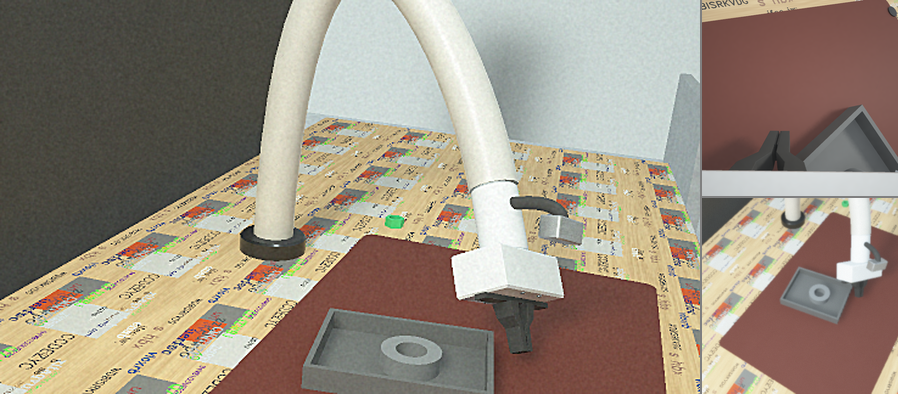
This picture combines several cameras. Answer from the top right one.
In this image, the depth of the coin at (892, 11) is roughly twenty-six centimetres.
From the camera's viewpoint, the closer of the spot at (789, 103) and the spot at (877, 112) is the spot at (789, 103).
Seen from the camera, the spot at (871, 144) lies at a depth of seventeen centimetres.
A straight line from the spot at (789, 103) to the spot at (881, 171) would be fifteen centimetres long.
